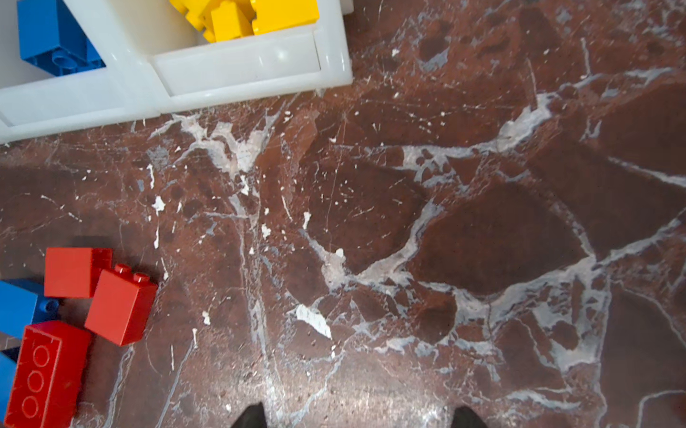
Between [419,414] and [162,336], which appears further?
[162,336]

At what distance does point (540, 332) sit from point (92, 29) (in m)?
0.27

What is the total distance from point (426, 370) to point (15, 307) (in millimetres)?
284

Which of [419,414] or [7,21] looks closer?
[419,414]

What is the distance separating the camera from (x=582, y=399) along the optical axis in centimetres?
15.8

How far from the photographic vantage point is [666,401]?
0.15 m

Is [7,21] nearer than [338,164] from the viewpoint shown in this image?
No

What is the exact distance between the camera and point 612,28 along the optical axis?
17.5 cm

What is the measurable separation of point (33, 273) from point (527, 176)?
35.0cm

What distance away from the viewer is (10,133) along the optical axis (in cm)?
22.3

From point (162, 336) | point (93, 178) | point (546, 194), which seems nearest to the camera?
point (546, 194)

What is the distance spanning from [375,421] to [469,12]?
0.758 ft

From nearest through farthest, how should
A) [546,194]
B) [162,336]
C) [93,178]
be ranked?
[546,194] < [162,336] < [93,178]

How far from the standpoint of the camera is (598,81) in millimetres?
174

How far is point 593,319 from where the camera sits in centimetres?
16.1

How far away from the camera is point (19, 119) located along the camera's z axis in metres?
0.22

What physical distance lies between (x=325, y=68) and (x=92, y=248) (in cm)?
19.1

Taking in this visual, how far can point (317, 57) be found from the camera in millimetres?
173

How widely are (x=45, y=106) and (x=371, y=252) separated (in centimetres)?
21.7

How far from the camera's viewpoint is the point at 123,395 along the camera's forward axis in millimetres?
222

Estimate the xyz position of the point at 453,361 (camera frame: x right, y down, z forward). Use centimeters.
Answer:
(6.3, 7.8, 17.5)

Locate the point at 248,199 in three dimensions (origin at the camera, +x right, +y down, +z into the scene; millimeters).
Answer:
(-62, -8, 215)

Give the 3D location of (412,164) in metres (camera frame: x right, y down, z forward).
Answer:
(0.042, -0.026, 0.192)
